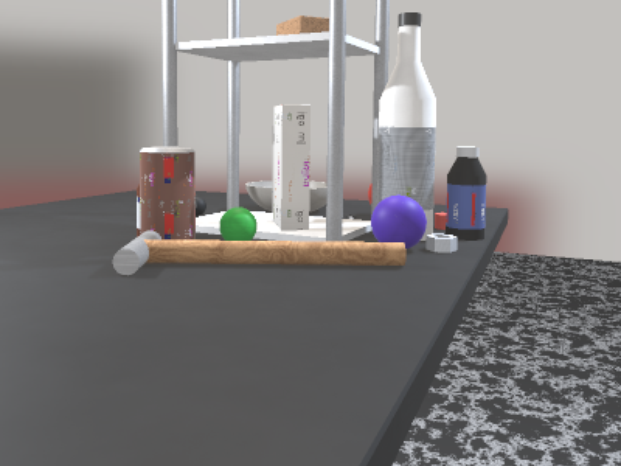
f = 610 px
please estimate depth for the ball seen at (399,221)
[centimetres] Tell me briefly.
Answer:
Somewhere near 72cm.
Tell me the distance from the viewpoint to the hammer seen at (255,252). [centimetres] Tell me briefly.
Answer:
Depth: 65cm.
Is the camera closer to the bottle seen at (407,126) than to the spot at (230,8)?
Answer:
Yes
In terms of depth, which comes first from the camera: the spot at (482,233) or the spot at (177,187)? Tell me briefly.
Answer:
the spot at (177,187)
Find the real distance, not the image one, between the hammer seen at (255,252) and the bottle seen at (407,126). [centimetres] Tell me briefly.
Answer:
Somewhere around 28cm.
